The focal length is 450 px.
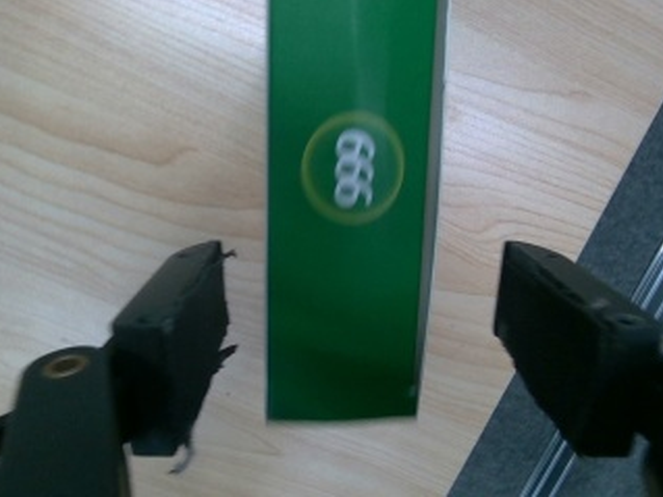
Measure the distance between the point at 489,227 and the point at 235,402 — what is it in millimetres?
160

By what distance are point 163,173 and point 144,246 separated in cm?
3.6

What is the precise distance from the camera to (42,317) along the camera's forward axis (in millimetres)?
217

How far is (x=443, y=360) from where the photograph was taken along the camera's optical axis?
0.800 feet

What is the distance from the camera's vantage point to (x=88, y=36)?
19.1cm

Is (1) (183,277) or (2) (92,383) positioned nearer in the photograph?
(2) (92,383)

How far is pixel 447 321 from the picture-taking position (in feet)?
0.78

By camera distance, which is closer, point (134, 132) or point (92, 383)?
point (92, 383)

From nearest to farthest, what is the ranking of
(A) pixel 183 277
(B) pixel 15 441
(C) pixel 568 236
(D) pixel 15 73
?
(B) pixel 15 441, (A) pixel 183 277, (D) pixel 15 73, (C) pixel 568 236

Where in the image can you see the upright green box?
(354, 206)

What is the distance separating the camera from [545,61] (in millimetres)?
214

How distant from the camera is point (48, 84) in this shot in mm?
194

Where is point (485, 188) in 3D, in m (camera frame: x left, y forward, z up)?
(-0.076, 0.225, 0.030)

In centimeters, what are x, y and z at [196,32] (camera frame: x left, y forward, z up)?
(5.9, 19.5, 9.4)

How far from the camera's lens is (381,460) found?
25.4 cm

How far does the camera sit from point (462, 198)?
0.738 feet

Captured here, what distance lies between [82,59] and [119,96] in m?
0.02

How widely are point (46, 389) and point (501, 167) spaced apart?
0.698 ft
